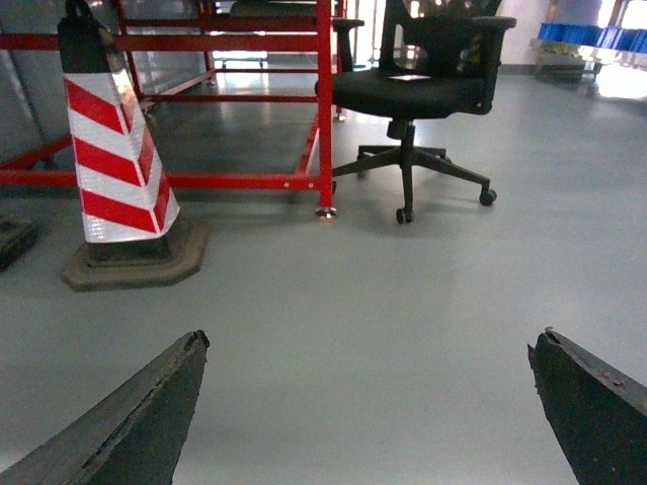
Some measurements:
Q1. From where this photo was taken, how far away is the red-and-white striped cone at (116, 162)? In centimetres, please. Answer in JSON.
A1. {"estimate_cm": 102.8}

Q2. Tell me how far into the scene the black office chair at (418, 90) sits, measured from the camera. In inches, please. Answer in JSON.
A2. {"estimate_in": 47.3}

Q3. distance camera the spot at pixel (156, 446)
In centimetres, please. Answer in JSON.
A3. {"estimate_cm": 8.1}

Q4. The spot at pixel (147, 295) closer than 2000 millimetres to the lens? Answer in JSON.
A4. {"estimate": true}

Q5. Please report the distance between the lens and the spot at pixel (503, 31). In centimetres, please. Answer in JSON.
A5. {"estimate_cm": 119.4}

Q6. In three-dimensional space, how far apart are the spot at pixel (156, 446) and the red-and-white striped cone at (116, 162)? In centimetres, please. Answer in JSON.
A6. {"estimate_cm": 109.1}

